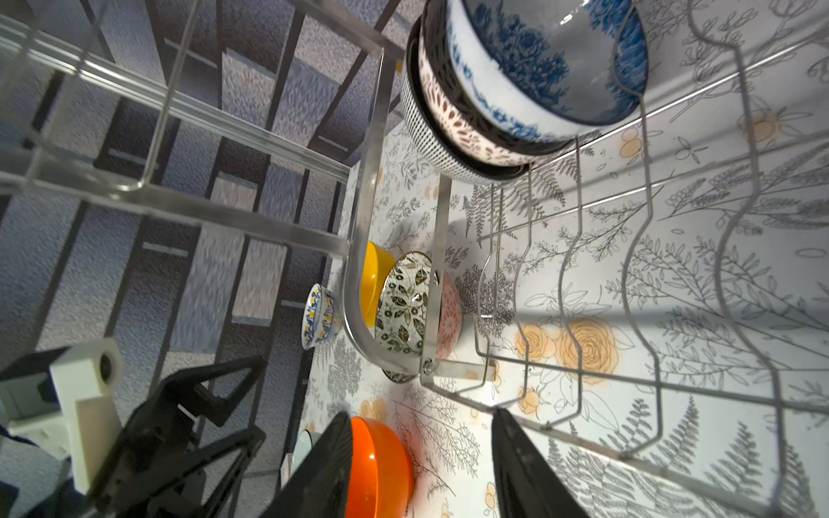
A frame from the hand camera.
1. If the blue floral bowl at pixel [531, 51] stays put, which way does the plain orange round bowl at pixel [381, 482] go to reach it, right or left?
(A) left
(B) right
B
2. vertically in the picture, does the plain orange round bowl at pixel [381, 482] go down or up to reach the blue floral bowl at pixel [531, 51]?
(A) up
(B) down
A
